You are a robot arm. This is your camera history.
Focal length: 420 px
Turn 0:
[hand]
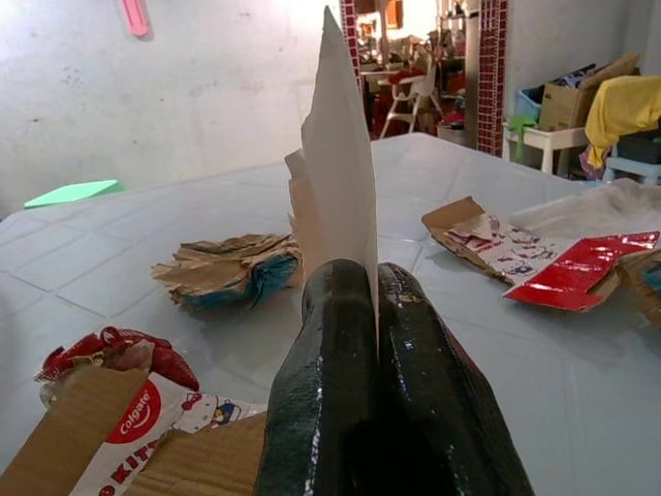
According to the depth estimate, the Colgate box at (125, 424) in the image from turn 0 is 21 centimeters from the camera.
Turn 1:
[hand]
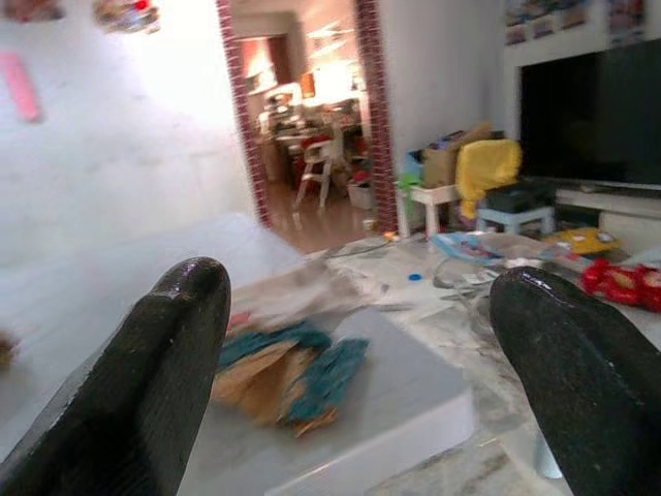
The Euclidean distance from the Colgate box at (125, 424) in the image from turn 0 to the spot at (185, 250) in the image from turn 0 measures 19 centimeters.
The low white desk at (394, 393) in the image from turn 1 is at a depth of 34 centimeters.
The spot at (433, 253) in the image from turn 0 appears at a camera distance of 38 centimeters.
